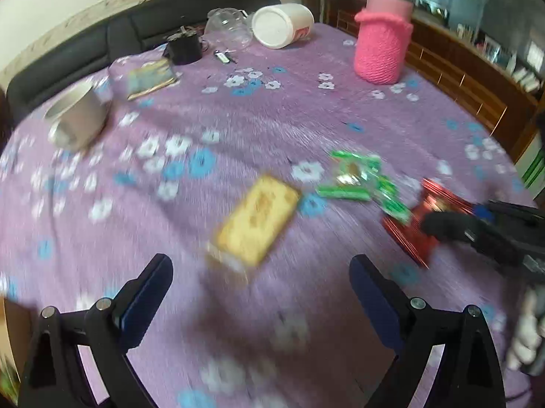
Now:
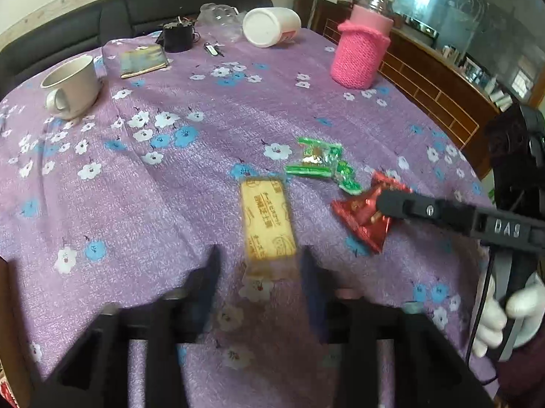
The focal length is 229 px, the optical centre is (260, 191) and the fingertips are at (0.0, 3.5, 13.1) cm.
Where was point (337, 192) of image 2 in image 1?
[380, 215]
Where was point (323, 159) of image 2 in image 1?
[361, 177]
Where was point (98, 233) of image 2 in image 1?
[114, 276]
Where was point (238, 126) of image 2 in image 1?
[260, 144]
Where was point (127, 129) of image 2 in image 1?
[136, 160]
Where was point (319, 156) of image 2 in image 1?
[356, 174]
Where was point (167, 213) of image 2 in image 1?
[186, 256]
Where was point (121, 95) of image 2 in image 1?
[129, 119]
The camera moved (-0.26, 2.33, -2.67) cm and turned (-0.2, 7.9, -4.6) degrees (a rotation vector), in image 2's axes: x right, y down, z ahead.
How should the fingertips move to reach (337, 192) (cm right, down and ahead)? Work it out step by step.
Same point in image 1: (380, 215)
Lens distortion: too large to triangulate
Estimated depth ≈ 20.2 cm
Right of the camera ≈ 7.1 cm
Down from the camera ≈ 0.1 cm
Offset = (right, down, depth) − fingertips = (7.1, 0.1, 20.2) − (0.0, 3.5, 13.1) = (7.1, -3.4, 7.1) cm
Would the fingertips close on that exact spot? no
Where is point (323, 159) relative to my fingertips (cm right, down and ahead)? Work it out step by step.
Same point in image 1: (361, 177)
Lens distortion: small
Corrected for the turn = (361, 177) rotated by (0.2, -7.9, 4.6) degrees = (326, 183)
Parallax in y = 183 − 159 = 24 px
Pixels from centre = 183 − 191 = -8 px
Depth = (focal length × move down − pixels from centre × move ahead) / parallax = (229 × 2.33 − (-8) × (-2.67)) / 24 = (533.57 − 21.36) / 24 = 512.21 / 24 = 21.3 cm
Right of the camera ≈ 6.1 cm
Down from the camera ≈ -3.1 cm
Offset = (right, down, depth) − fingertips = (6.1, -3.1, 21.3) − (0.0, 3.5, 13.1) = (6.1, -6.6, 8.2) cm
Would the fingertips close on that exact spot? no
